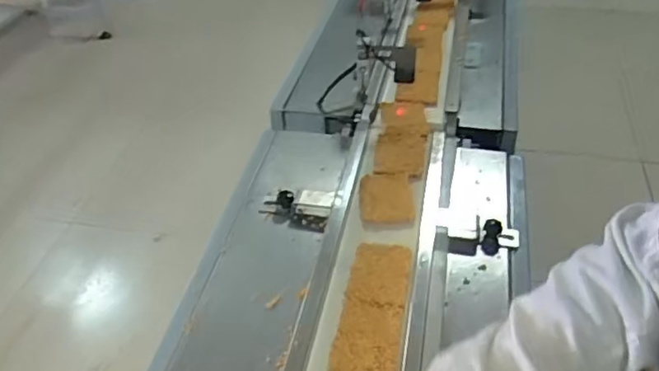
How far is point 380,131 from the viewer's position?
0.89 m

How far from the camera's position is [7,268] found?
177.0 centimetres

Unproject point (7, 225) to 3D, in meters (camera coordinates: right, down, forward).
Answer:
(-0.938, 0.116, 1.739)

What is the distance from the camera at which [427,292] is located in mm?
677

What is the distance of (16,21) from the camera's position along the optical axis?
8.087 ft

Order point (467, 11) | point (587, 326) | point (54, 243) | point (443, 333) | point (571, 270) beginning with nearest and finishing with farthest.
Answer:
point (587, 326) < point (571, 270) < point (443, 333) < point (467, 11) < point (54, 243)

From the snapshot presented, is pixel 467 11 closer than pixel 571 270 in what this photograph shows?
No

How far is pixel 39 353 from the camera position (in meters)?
1.50

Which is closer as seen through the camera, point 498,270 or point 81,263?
point 498,270

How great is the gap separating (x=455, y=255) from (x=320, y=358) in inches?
8.25

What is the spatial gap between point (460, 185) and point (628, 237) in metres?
0.43

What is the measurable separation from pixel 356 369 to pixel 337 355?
0.079 ft

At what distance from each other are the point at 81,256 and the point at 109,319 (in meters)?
0.33

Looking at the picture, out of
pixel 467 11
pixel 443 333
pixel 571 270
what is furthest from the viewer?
pixel 467 11

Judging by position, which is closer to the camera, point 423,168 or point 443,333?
point 443,333

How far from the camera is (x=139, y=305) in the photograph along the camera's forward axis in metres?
1.64

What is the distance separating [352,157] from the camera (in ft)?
2.74

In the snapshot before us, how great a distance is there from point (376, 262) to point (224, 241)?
196 mm

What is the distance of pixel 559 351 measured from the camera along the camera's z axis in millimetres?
368

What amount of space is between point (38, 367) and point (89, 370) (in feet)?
0.44

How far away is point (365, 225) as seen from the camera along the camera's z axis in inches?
29.46

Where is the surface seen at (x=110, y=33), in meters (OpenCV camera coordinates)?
(-0.997, -0.693, 2.726)

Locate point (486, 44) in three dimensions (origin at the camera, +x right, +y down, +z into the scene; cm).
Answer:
(28.8, -26.0, 109.9)
